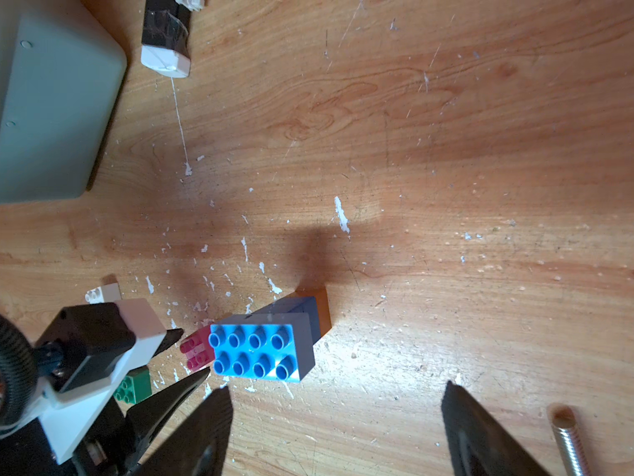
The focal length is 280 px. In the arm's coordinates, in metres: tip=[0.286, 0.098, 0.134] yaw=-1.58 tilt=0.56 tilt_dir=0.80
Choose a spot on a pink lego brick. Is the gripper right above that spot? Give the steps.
Pink lego brick: at (196, 351)
Spot straight below the gripper: (407, 303)
Gap right in the image: about -0.181 m
Gap up in the image: about -0.056 m
Image right, in the arm's axes = (cos(yaw), sin(yaw)) = (cos(-1.58), sin(-1.58)) = (-0.009, -1.000)
Image up, in the arm's axes = (-sin(yaw), cos(yaw)) = (1.000, -0.009)
Move = gap right * image right + gap up * image up = -0.181 * (-0.009, -1.000) + (-0.056) * (1.000, -0.009) = (-0.054, 0.182) m
Target = tip + move = (0.286, 0.098) + (-0.054, 0.182) = (0.232, 0.280) m
Distance to move = sqrt((-0.054)^2 + 0.182^2) = 0.190 m
Lined up (within 0.02 m)? 0.190 >= 0.02, so no
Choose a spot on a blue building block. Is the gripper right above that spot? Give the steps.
Blue building block: at (262, 349)
Spot straight below the gripper: (407, 303)
Gap right in the image: about -0.070 m
Gap up in the image: about -0.015 m
Image right, in the arm's axes = (cos(yaw), sin(yaw)) = (cos(-1.58), sin(-1.58)) = (-0.009, -1.000)
Image up, in the arm's axes = (-sin(yaw), cos(yaw)) = (1.000, -0.009)
Move = gap right * image right + gap up * image up = -0.070 * (-0.009, -1.000) + (-0.015) * (1.000, -0.009) = (-0.014, 0.070) m
Target = tip + move = (0.286, 0.098) + (-0.014, 0.070) = (0.272, 0.168) m
Distance to move = sqrt((-0.014)^2 + 0.070^2) = 0.071 m
Lined up (within 0.02 m)? 0.071 >= 0.02, so no
